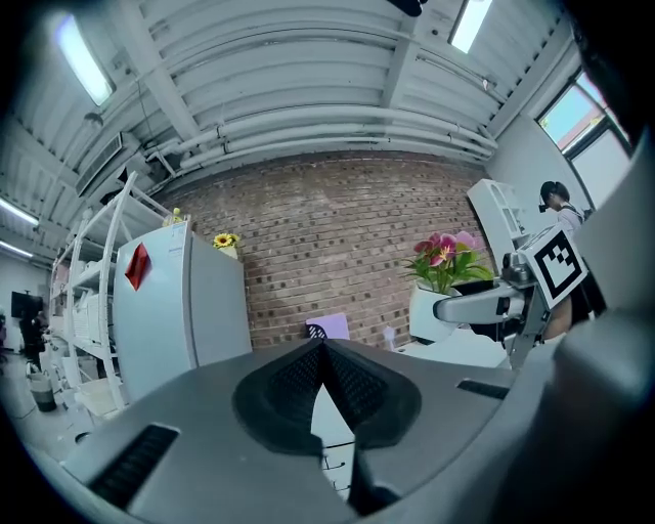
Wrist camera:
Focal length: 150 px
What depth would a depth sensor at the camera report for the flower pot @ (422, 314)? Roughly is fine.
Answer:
Estimated at 0.16 meters.
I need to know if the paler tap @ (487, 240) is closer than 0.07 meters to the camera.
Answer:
I can't tell, because I don't see any paler tap.
